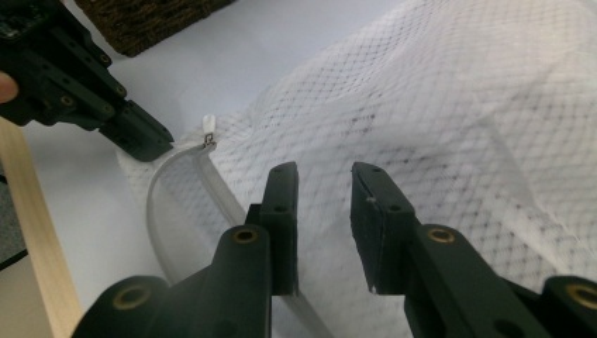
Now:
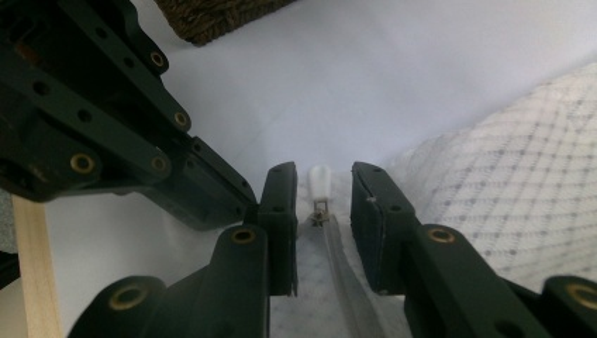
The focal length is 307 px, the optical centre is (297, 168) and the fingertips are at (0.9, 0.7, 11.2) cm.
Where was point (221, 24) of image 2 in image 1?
[145, 41]
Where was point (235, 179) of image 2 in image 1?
[158, 126]
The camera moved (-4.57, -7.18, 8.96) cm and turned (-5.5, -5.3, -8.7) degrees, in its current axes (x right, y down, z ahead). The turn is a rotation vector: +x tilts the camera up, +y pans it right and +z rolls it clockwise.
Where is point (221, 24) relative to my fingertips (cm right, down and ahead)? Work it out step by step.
Match in image 1: (145, 41)
Lens distortion: small
Without the rotation = (145, 41) rotated by (5.5, 5.3, 8.7) degrees = (195, -9)
Shift in y = -9 - 24 = -33 px
Pixels from centre = -9 - 168 = -177 px
Depth = (focal length * move down - pixels from centre * move ahead) / shift = (307 * (-7.18) - (-177) * 8.96) / (-33) = (-2204.26 - (-1585.92)) / (-33) = -618.34 / (-33) = 18.7 cm
Right of the camera = (x - centre x) * depth / focal length = (221 - 297) * 18.7 / 307 = -4.6 cm
Down from the camera = (y - centre y) * depth / focal length = (24 - 168) * 18.7 / 307 = -8.8 cm
Offset = (right, down, depth) - fingertips = (-4.6, -8.8, 18.7) - (0.9, 0.7, 11.2) = (-5.5, -9.5, 7.5) cm
Between the fingers? no
